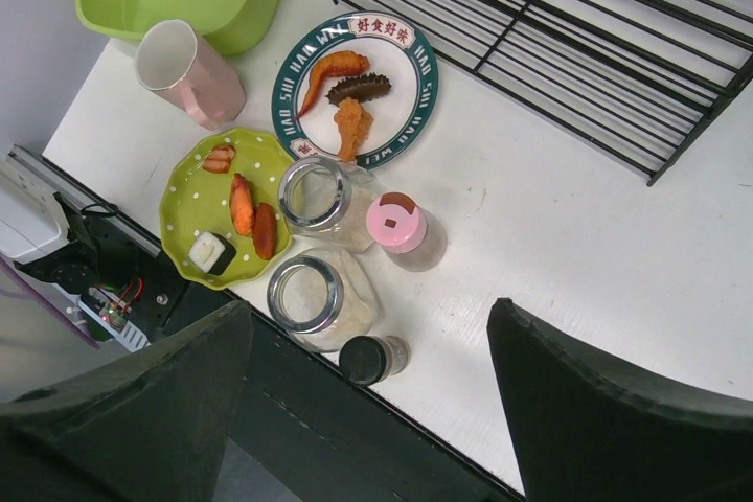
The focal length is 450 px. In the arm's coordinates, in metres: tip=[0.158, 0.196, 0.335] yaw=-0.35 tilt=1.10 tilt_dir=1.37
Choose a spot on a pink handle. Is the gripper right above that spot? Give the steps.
Pink handle: pixel (186, 93)
Going straight down, the gripper lands at: (467, 333)
Offset right in the picture: about -0.273 m
Offset up in the picture: about 0.253 m
Picture right, in the arm's axes = (cos(yaw), sin(yaw)) = (cos(-0.35), sin(-0.35)) = (0.939, -0.343)
Picture up, in the arm's axes = (-sin(yaw), cos(yaw)) = (0.343, 0.939)
Move = offset right * picture right + offset up * picture up = -0.273 * (0.939, -0.343) + 0.253 * (0.343, 0.939) = (-0.170, 0.331) m
Goal = tip + move = (0.158, 0.196) + (-0.170, 0.331) = (-0.012, 0.527) m
Length of the move = sqrt((-0.170)^2 + 0.331^2) = 0.372 m
Lined up (within 0.02 m)? 0.372 >= 0.02, so no
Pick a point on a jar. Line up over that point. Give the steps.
Jar: pixel (328, 190)
Going straight down, the gripper lands at: (467, 333)
Offset right in the picture: about -0.109 m
Offset up in the picture: about 0.126 m
Picture right, in the arm's axes = (cos(yaw), sin(yaw)) = (cos(-0.35), sin(-0.35)) = (0.939, -0.343)
Picture up, in the arm's axes = (-sin(yaw), cos(yaw)) = (0.343, 0.939)
Move = offset right * picture right + offset up * picture up = -0.109 * (0.939, -0.343) + 0.126 * (0.343, 0.939) = (-0.059, 0.156) m
Goal = tip + move = (0.158, 0.196) + (-0.059, 0.156) = (0.099, 0.352) m
Length of the move = sqrt((-0.059)^2 + 0.156^2) = 0.167 m
Lined up before moving (within 0.02 m)? 0.167 >= 0.02, so no
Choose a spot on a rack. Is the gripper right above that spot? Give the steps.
Rack: pixel (630, 68)
Going straight down, the gripper lands at: (467, 333)
Offset right in the picture: about 0.173 m
Offset up in the picture: about 0.259 m
Picture right, in the arm's axes = (cos(yaw), sin(yaw)) = (cos(-0.35), sin(-0.35)) = (0.939, -0.343)
Picture up, in the arm's axes = (-sin(yaw), cos(yaw)) = (0.343, 0.939)
Move = offset right * picture right + offset up * picture up = 0.173 * (0.939, -0.343) + 0.259 * (0.343, 0.939) = (0.251, 0.184) m
Goal = tip + move = (0.158, 0.196) + (0.251, 0.184) = (0.409, 0.380) m
Length of the move = sqrt(0.251^2 + 0.184^2) = 0.311 m
Lined up (within 0.02 m)? 0.311 >= 0.02, so no
